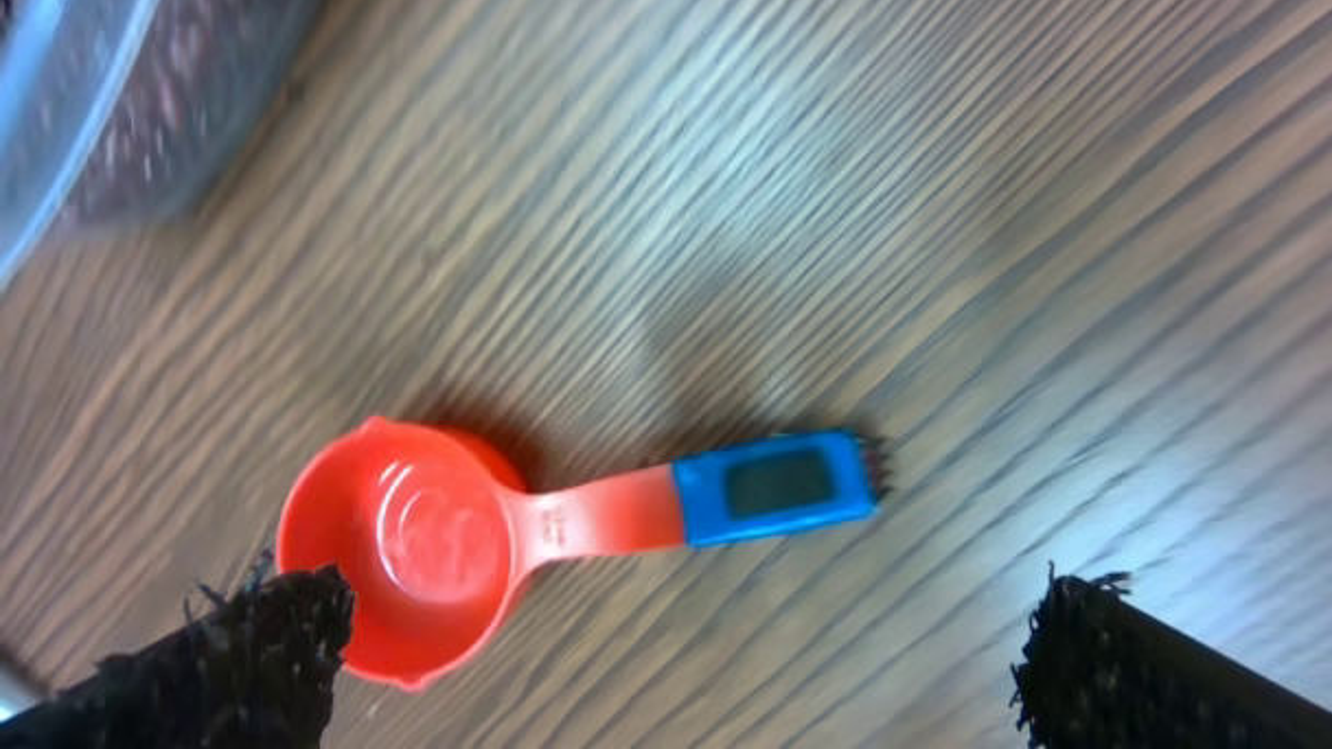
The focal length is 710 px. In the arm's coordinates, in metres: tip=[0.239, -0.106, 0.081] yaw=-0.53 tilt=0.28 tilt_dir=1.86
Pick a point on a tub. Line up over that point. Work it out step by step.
Tub: at (88, 71)
Where the gripper would land: (772, 405)
Gap right in the image ≈ -0.118 m
Gap up in the image ≈ 0.075 m
Image right, in the arm's axes = (cos(yaw), sin(yaw)) = (cos(-0.53), sin(-0.53)) = (0.863, -0.506)
Image up, in the arm's axes = (-sin(yaw), cos(yaw)) = (0.506, 0.863)
Move = gap right * image right + gap up * image up = -0.118 * (0.863, -0.506) + 0.075 * (0.506, 0.863) = (-0.064, 0.124) m
Target = tip + move = (0.239, -0.106) + (-0.064, 0.124) = (0.175, 0.018) m
Distance to move = sqrt((-0.064)^2 + 0.124^2) = 0.140 m
Lined up before the move (within 0.02 m)? 0.140 >= 0.02, so no
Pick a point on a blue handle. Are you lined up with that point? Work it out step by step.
Blue handle: at (776, 489)
Where the gripper would land: (772, 405)
Gap right in the image ≈ 0.003 m
Gap up in the image ≈ -0.018 m
Image right, in the arm's axes = (cos(yaw), sin(yaw)) = (cos(-0.53), sin(-0.53)) = (0.863, -0.506)
Image up, in the arm's axes = (-sin(yaw), cos(yaw)) = (0.506, 0.863)
Move = gap right * image right + gap up * image up = 0.003 * (0.863, -0.506) + (-0.018) * (0.506, 0.863) = (-0.007, -0.017) m
Target = tip + move = (0.239, -0.106) + (-0.007, -0.017) = (0.232, -0.123) m
Distance to move = sqrt((-0.007)^2 + (-0.017)^2) = 0.018 m
Lined up (within 0.02 m)? 0.018 < 0.02, so yes
